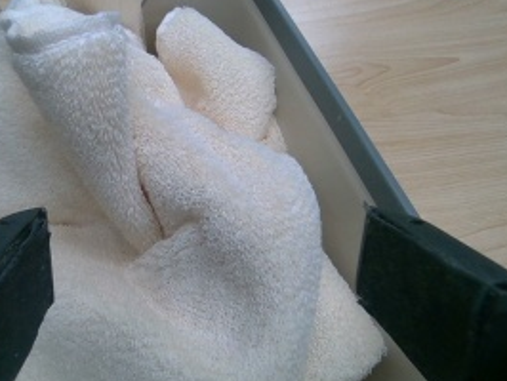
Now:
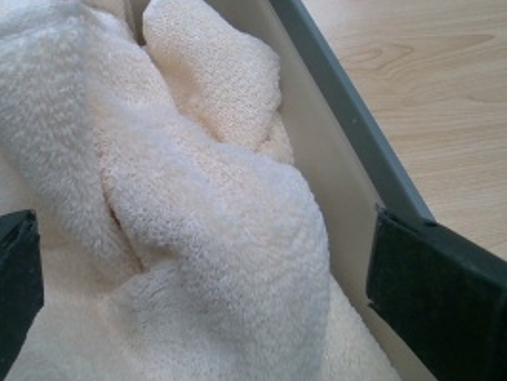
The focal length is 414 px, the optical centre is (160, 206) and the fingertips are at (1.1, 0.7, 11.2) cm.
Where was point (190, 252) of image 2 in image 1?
[210, 213]
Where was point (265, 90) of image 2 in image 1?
[263, 95]
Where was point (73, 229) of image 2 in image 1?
[111, 197]
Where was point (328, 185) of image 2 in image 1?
[320, 179]
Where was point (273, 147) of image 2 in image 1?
[270, 144]
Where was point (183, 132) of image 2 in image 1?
[199, 124]
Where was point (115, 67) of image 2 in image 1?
[137, 72]
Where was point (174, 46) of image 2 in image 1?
[184, 57]
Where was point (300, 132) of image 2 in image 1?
[293, 133]
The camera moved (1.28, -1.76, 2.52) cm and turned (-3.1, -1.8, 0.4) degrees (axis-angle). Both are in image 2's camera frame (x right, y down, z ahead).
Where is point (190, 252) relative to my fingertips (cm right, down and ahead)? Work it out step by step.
Match in image 1: (210, 213)
Lens distortion: small
Without the rotation = (210, 213) rotated by (3.1, 1.8, -0.4) degrees = (223, 190)
Shift in y = 190 - 252 = -62 px
Pixels from centre = 190 - 206 = -16 px
Depth = (focal length * move down - pixels from centre * move ahead) / shift = (414 * (-1.76) - (-16) * 2.52) / (-62) = (-728.64 - (-40.32)) / (-62) = -688.32 / (-62) = 11.1 cm
Right of the camera = (x - centre x) * depth / focal length = (190 - 160) * 11.1 / 414 = 0.8 cm
Down from the camera = (y - centre y) * depth / focal length = (252 - 206) * 11.1 / 414 = 1.2 cm
Offset = (right, down, depth) - fingertips = (0.8, 1.2, 11.1) - (1.1, 0.7, 11.2) = (-0.3, 0.5, -0.1) cm
Would the fingertips close on that exact spot? yes
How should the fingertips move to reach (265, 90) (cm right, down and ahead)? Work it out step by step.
Match in image 1: (263, 95)
Lens distortion: small
Without the rotation = (263, 95) rotated by (3.1, 1.8, -0.4) degrees = (278, 69)
Shift in y = 69 - 90 = -21 px
Pixels from centre = 69 - 206 = -137 px
Depth = (focal length * move down - pixels from centre * move ahead) / shift = (414 * (-1.76) - (-137) * 2.52) / (-21) = (-728.64 - (-345.24)) / (-21) = -383.4 / (-21) = 18.3 cm
Right of the camera = (x - centre x) * depth / focal length = (265 - 160) * 18.3 / 414 = 4.6 cm
Down from the camera = (y - centre y) * depth / focal length = (90 - 206) * 18.3 / 414 = -5.1 cm
Offset = (right, down, depth) - fingertips = (4.6, -5.1, 18.3) - (1.1, 0.7, 11.2) = (3.5, -5.8, 7.1) cm
Would the fingertips close on that exact spot? no
